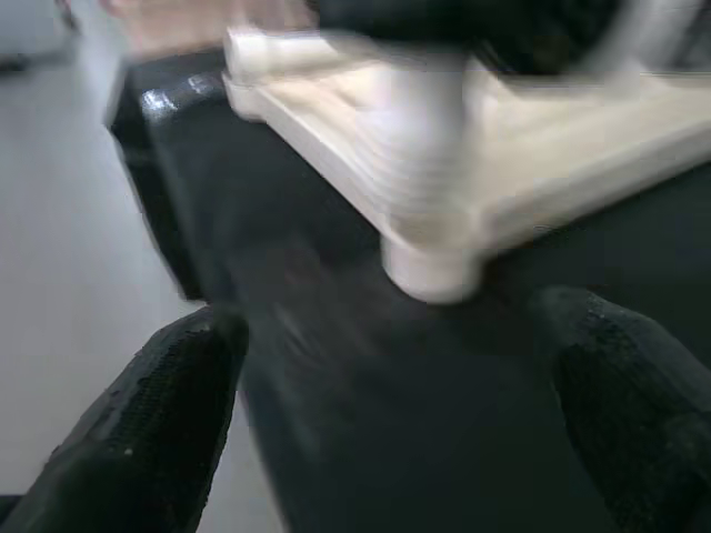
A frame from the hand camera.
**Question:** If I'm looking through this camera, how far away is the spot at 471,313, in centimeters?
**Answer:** 22.9 cm

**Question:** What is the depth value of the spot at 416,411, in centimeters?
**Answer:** 19.1 cm

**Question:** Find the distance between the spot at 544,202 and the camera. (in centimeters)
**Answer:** 24.2 cm

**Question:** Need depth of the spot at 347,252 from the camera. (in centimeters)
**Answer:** 27.9 cm

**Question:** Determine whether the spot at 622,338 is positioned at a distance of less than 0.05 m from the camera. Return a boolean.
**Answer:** False

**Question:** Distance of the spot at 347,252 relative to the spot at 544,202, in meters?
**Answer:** 0.116 m

